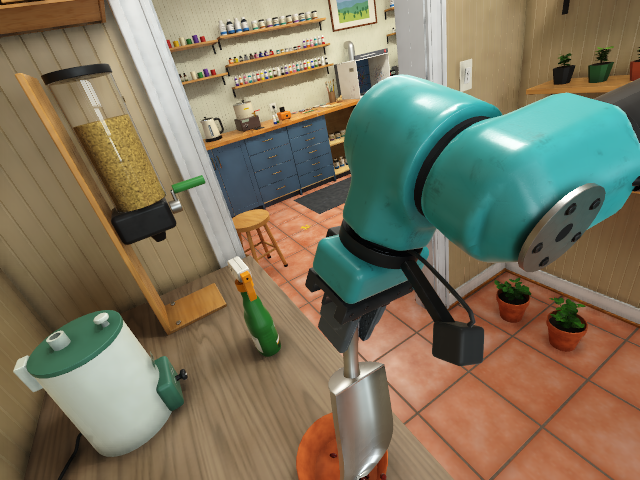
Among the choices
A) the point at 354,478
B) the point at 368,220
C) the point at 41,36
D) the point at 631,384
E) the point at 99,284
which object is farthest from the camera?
the point at 631,384

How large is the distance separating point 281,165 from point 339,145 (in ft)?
4.16

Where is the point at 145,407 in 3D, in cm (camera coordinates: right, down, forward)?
(-30.5, 29.3, 56.8)

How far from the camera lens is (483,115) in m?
0.19

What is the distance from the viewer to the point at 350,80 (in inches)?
157.04

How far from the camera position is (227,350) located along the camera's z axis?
2.406 feet

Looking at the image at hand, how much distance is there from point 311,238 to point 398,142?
108.72 inches

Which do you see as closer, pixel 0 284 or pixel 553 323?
pixel 0 284

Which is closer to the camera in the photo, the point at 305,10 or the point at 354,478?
the point at 354,478

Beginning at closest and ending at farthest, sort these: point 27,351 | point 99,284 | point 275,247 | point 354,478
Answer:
point 354,478, point 27,351, point 99,284, point 275,247

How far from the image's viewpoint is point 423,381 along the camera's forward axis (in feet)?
4.97

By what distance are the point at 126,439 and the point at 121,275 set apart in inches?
20.30

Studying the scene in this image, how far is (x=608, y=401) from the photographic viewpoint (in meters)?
1.28

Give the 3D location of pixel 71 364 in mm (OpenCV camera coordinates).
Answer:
(-366, 183, 478)

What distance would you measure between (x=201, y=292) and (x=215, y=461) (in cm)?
49.7

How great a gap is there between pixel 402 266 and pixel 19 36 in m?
0.94

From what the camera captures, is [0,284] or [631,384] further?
[631,384]

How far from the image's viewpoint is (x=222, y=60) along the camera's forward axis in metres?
3.53

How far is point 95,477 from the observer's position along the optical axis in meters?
0.54

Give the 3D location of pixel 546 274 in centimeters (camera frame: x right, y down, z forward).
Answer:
(127.6, 19.4, 183.2)

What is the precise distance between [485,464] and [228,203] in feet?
10.09

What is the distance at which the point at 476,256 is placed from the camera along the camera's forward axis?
183 millimetres

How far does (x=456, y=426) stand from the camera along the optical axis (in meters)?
1.31
